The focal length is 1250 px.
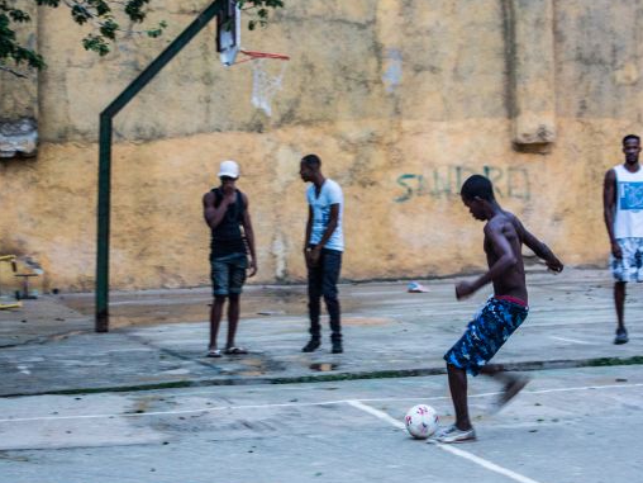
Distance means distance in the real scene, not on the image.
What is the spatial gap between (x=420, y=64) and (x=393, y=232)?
8.57ft

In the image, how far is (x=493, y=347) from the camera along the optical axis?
7594 mm

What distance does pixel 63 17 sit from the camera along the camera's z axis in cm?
1711

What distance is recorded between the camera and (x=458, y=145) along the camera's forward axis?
63.5 feet

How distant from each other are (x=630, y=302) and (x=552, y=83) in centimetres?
521

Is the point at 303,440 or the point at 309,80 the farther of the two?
the point at 309,80

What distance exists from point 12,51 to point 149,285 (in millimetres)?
7594

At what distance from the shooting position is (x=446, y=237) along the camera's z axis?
19.4 metres

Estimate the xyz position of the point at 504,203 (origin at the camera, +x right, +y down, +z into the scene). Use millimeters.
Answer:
(2894, -601, 19703)

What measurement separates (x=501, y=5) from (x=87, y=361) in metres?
11.0

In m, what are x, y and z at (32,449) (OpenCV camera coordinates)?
(-1.72, 1.23, 7.41)

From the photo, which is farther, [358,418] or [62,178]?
[62,178]

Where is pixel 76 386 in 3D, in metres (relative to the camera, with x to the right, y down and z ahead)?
(-1.89, 1.11, 9.63)

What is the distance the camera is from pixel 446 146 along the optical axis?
63.3 ft

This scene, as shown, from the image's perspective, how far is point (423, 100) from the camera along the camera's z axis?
19.1m

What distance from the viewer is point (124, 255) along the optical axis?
17.7 meters

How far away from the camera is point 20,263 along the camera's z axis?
17.1 metres

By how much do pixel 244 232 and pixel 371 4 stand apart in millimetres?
8263

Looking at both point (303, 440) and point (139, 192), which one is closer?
point (303, 440)

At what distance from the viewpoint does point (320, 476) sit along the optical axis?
6.74 metres

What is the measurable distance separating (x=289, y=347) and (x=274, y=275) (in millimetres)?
6775
